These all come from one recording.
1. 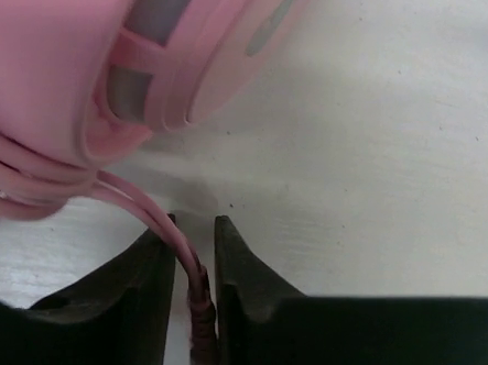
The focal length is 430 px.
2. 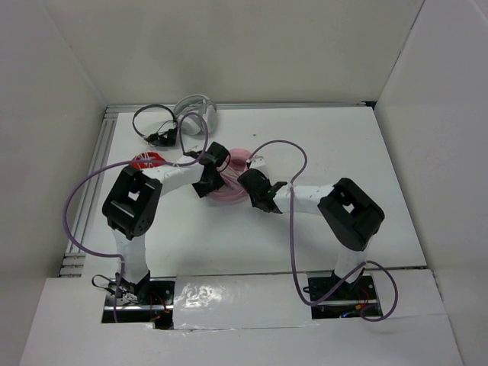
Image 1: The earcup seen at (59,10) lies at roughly 4.9 cm from the camera.
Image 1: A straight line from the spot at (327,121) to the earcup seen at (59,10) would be 11.7 cm long.
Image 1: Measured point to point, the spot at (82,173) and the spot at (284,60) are 8.7 cm apart.
